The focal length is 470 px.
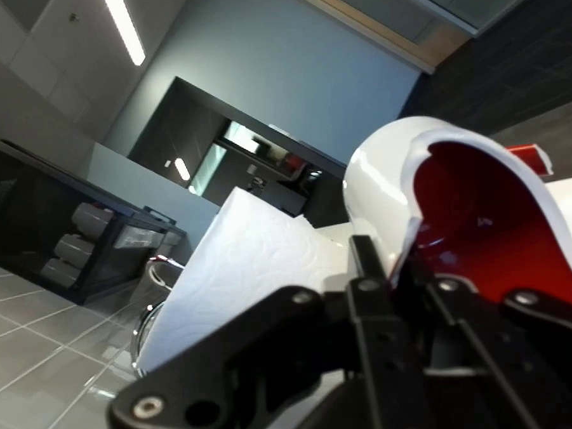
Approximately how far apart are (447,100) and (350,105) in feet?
3.304

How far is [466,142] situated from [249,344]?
124 millimetres

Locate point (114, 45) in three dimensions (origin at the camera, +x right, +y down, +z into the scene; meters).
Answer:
(-1.283, -1.269, 3.525)

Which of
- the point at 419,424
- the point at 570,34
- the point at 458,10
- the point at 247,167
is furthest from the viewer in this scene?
the point at 247,167

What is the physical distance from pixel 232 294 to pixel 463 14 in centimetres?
413.9

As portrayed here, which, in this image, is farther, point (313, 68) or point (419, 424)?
point (313, 68)

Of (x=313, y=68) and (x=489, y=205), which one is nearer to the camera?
(x=489, y=205)

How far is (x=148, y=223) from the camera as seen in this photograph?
6.079ft

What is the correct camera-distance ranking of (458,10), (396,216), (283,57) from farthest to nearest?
(283,57)
(458,10)
(396,216)

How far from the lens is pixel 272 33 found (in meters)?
4.374

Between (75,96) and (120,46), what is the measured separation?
0.584m

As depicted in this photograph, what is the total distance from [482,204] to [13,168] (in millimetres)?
1612

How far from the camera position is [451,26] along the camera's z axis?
388.6cm

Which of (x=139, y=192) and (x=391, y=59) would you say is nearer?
(x=139, y=192)

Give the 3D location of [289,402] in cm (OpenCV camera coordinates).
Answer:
(0.1, 4.7, 11.5)

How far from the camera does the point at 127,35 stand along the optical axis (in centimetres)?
351.7

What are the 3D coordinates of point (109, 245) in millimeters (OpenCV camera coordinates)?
(-559, 100, 1487)

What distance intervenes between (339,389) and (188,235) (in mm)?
3256

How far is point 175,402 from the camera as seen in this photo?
85 millimetres

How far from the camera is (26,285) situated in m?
1.353

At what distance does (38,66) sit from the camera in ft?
9.147

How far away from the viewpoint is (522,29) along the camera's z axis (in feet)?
9.901

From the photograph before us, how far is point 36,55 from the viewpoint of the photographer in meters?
2.723
